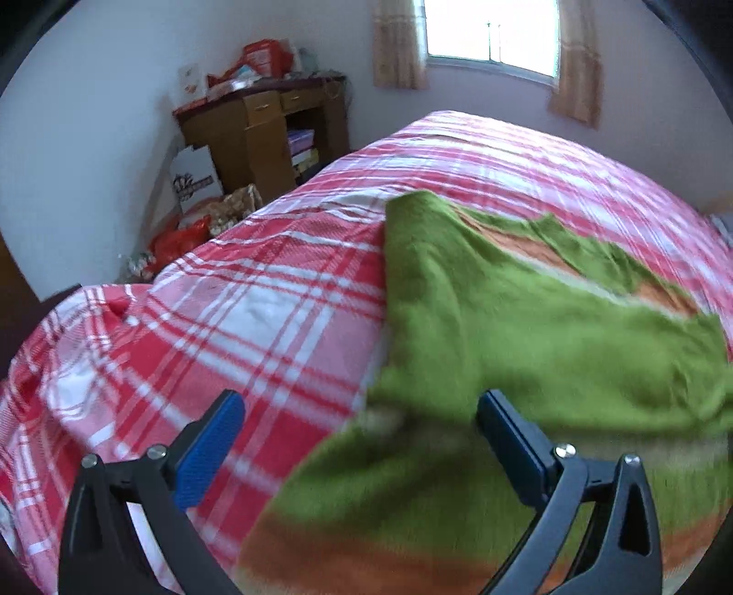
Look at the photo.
pixel (353, 530) → pixel (259, 108) length (mm): 1609
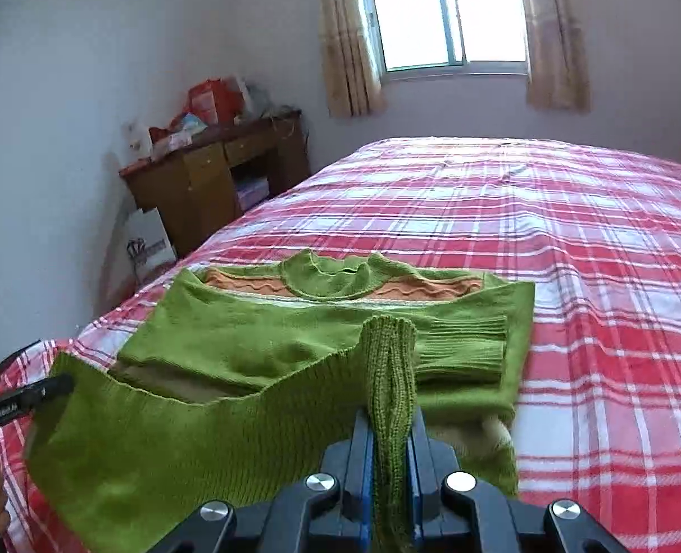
pixel (373, 86) → pixel (154, 240) length (mm): 1602
